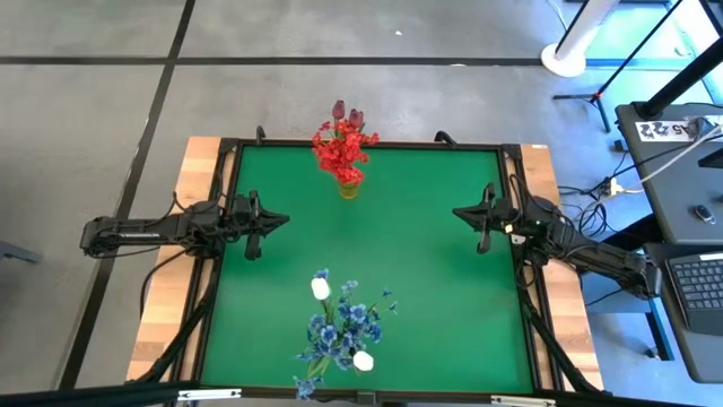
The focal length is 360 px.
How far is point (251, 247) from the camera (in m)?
0.835
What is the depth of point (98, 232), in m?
0.846
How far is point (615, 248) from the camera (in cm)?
84.4
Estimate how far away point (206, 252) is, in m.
0.943
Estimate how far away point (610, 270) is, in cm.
88.2
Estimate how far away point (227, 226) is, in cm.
87.5
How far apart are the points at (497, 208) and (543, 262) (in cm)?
23.5
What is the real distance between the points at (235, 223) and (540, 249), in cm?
75.8
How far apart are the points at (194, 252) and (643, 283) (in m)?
1.099
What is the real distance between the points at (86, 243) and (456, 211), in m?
0.924
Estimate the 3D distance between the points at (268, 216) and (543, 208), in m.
0.654
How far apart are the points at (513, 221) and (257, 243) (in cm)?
61.7
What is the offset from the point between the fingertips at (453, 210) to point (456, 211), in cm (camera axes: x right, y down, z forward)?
0.6, 0.3, -0.9
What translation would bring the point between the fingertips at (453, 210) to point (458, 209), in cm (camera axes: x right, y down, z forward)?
1.0, -0.3, -0.7
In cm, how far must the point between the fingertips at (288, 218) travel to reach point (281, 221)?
2.1
